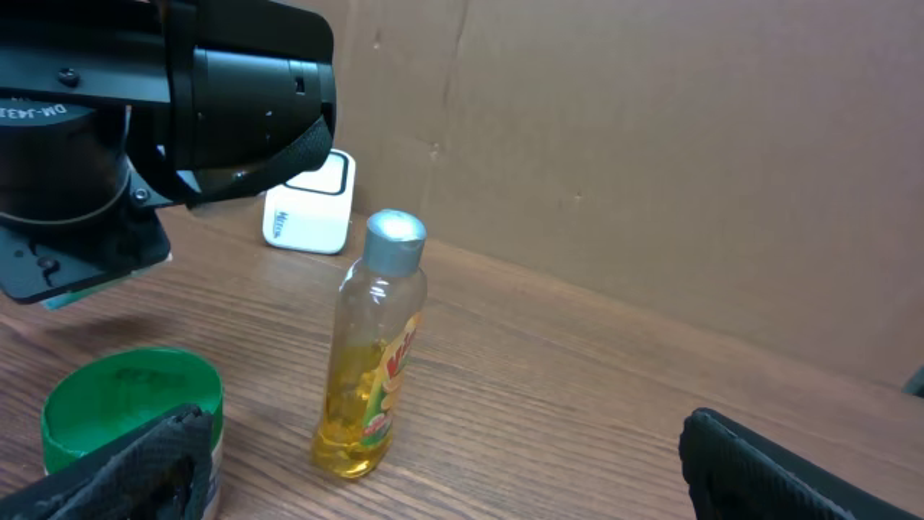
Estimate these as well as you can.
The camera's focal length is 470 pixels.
Exceeds 2 cm in width: the yellow bottle? (yes/no)

Yes

How far away does the yellow bottle sit from the point where this was shot, in centimetres?

Its depth is about 24.0 cm.

